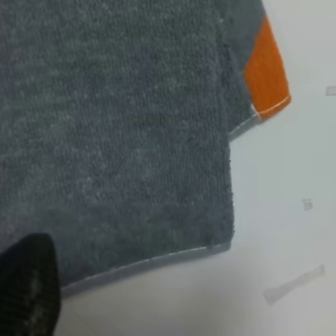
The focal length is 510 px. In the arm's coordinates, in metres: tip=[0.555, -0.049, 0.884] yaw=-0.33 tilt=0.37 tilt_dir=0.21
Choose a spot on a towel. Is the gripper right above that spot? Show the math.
Towel: pixel (100, 103)
Going straight down, the gripper lands at: (142, 142)
Offset right in the image: about -0.019 m
Offset up in the image: about 0.020 m
Image right, in the arm's axes = (cos(yaw), sin(yaw)) = (cos(-0.33), sin(-0.33)) = (0.946, -0.324)
Image up, in the arm's axes = (-sin(yaw), cos(yaw)) = (0.324, 0.946)
Move = offset right * image right + offset up * image up = -0.019 * (0.946, -0.324) + 0.020 * (0.324, 0.946) = (-0.011, 0.025) m
Goal = tip + move = (0.555, -0.049) + (-0.011, 0.025) = (0.544, -0.024) m
Distance to move = sqrt((-0.011)^2 + 0.025^2) = 0.027 m
Lined up (within 0.02 m)? 0.027 >= 0.02, so no
